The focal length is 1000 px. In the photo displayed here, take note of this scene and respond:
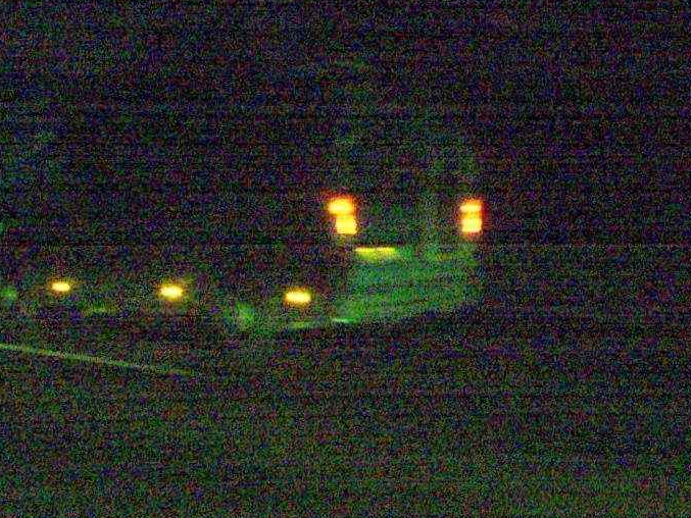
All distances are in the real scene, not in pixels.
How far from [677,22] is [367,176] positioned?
564 inches

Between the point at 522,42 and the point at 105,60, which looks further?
the point at 105,60

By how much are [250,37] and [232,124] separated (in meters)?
27.6

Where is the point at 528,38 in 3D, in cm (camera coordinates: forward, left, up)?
(2167, -396, 467)

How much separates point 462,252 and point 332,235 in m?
1.21

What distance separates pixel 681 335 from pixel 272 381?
4631mm

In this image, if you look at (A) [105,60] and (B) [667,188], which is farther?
(A) [105,60]

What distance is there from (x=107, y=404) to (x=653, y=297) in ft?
29.9

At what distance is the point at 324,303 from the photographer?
924 cm

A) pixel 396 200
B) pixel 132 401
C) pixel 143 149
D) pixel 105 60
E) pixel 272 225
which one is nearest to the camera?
pixel 132 401

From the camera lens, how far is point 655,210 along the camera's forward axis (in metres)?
18.7

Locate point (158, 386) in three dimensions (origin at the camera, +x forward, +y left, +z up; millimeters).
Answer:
(8513, 1399, -952)

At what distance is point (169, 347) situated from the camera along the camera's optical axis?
10.7 m

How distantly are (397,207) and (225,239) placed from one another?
2.18 meters

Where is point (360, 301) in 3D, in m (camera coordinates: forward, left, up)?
(8.83, -0.15, -0.35)

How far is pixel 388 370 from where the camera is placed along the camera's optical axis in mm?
8865

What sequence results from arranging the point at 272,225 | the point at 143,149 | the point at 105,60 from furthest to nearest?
the point at 105,60 > the point at 143,149 > the point at 272,225

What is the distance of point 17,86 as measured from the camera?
31.8 m

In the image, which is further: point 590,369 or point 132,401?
point 590,369

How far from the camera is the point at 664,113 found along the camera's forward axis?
20.7 meters

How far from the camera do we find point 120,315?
537 inches

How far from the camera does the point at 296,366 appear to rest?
9297mm

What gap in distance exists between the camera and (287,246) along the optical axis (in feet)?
31.1
